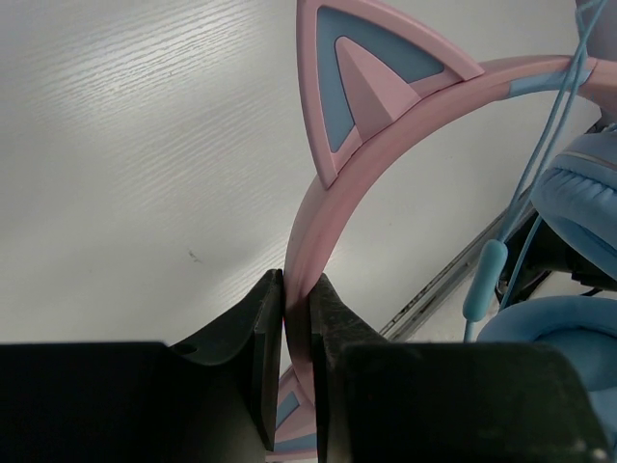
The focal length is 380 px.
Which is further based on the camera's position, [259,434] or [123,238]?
[123,238]

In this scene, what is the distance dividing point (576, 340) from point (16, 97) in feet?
1.165

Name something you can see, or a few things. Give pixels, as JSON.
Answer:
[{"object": "pink band", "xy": [333, 182]}]

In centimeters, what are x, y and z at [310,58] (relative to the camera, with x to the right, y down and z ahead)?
(0.0, -4.7, 9.8)

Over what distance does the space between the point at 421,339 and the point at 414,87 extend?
40.4cm

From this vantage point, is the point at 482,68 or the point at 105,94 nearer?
the point at 482,68

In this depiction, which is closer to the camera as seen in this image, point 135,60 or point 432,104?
point 432,104

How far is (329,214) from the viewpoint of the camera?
0.113 m

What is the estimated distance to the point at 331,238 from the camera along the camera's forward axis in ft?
0.381

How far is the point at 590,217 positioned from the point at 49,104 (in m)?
0.317

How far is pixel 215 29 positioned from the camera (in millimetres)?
309

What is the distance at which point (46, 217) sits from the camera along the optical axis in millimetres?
263

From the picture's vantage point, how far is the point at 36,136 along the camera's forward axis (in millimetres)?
256

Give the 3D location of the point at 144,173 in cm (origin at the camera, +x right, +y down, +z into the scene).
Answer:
(-13.0, -4.9, 29.1)

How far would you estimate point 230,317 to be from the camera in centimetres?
9.6

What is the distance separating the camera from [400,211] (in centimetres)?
42.3

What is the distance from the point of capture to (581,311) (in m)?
0.171

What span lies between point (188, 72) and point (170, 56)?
0.017 m
